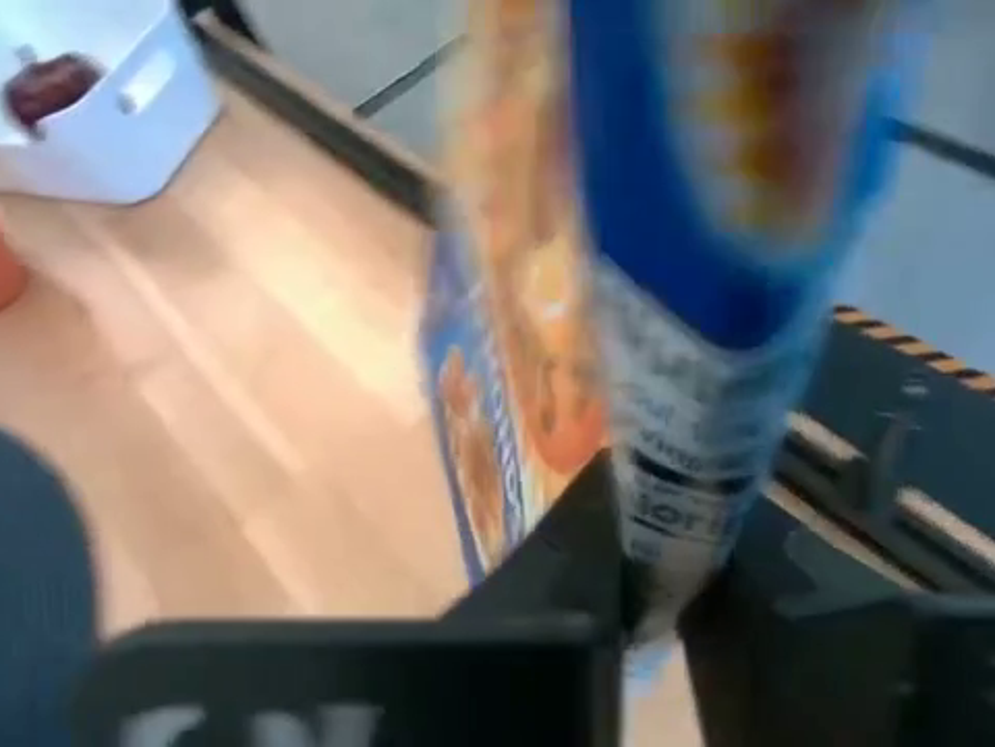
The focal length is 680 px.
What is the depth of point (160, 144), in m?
0.48
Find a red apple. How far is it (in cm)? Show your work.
Position in the image: (48, 90)
Edges: (11, 114), (84, 60)
Span in pixels = sqrt((84 - 11)**2 + (114 - 60)**2) = 91 px
Real span ~ 5.8 cm
Depth = focal length * real span / span in pixels = 680 * 5.8 / 91 = 43.3 cm
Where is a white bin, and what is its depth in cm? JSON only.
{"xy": [115, 125], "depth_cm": 44.8}
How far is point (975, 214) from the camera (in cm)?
149.4
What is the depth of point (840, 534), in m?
0.30
